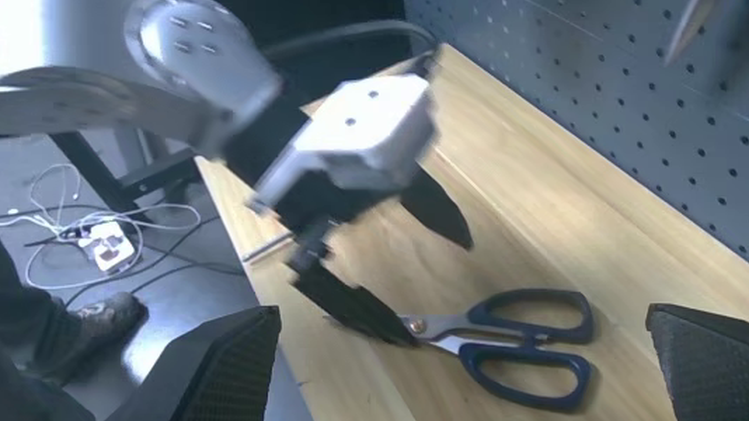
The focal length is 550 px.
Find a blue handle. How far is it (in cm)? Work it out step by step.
Location: (473, 354)
Edge pixels: (465, 366), (586, 386)
Apparent size = √((586 - 465)² + (386 - 366)²) = 123 px
Physical size ≈ 7.2 cm
Depth = focal length × physical size / apparent size = 550 × 7.2 / 123 = 32.2 cm
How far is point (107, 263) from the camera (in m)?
1.458
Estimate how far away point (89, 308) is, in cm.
128.8
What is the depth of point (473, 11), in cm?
52.4
